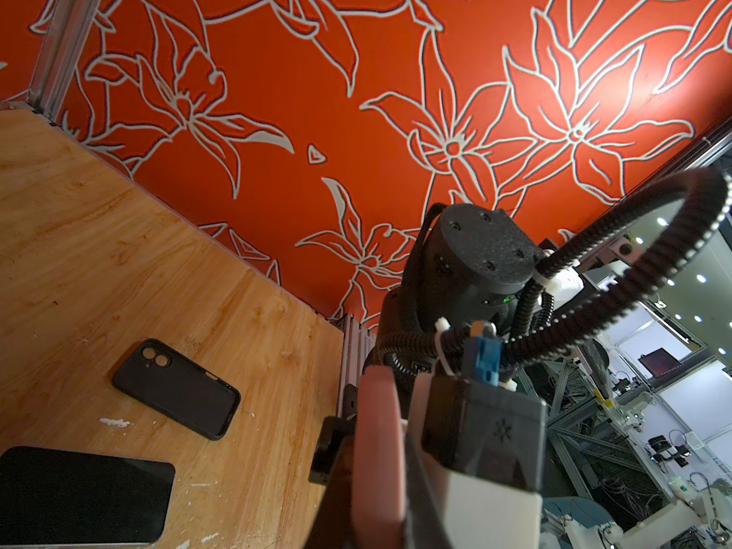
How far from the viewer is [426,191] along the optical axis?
70.9cm

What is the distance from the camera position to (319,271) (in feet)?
2.658

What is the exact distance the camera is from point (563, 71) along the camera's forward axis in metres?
0.595

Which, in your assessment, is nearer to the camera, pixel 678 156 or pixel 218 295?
pixel 218 295

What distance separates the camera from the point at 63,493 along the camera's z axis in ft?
0.995

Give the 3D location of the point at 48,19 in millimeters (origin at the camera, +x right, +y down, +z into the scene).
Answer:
(-529, -397, 536)

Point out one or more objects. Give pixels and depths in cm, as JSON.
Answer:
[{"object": "empty black case", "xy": [178, 387], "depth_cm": 43.6}]

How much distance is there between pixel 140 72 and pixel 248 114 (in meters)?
0.202

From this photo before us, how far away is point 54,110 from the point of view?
0.621 metres

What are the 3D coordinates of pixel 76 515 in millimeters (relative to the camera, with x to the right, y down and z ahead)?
(-262, 205, 301)

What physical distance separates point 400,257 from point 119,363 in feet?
1.846

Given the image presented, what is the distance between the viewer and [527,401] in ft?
0.338

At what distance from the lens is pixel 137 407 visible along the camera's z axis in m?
0.393

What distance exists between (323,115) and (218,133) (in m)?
0.219

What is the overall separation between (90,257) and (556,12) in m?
0.833

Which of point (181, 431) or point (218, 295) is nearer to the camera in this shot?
point (181, 431)

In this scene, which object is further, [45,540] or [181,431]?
[181,431]

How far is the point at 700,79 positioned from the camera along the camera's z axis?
598 millimetres
